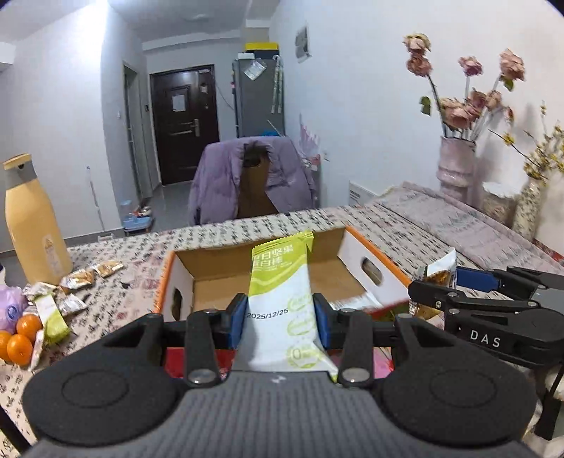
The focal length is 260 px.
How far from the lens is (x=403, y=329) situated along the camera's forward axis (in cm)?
8.1

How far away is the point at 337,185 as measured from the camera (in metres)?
1.872

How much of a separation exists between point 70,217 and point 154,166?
2192mm

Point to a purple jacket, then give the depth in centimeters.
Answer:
(222, 179), 118.5 centimeters

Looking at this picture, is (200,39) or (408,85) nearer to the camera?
(408,85)

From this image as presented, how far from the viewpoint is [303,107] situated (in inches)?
89.25

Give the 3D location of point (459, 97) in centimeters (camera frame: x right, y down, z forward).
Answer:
(64.3, -49.4, 68.2)

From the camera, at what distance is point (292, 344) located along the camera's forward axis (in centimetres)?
10.7

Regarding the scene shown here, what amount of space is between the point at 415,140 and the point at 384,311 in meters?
0.997

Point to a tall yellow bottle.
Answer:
(32, 222)

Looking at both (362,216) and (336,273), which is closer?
(336,273)

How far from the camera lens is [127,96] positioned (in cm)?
287.9

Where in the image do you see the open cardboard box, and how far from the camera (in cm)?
(212,273), 46.5 cm

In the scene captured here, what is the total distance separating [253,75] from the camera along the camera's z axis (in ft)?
8.575

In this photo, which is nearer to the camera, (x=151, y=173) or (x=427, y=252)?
(x=427, y=252)

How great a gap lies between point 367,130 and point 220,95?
3.663 metres

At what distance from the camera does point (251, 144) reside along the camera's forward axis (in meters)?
1.170

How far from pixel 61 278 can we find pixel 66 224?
2593mm

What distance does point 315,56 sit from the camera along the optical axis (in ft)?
5.785

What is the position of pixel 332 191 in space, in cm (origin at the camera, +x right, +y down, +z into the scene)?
(39.9, -33.6, 197.2)
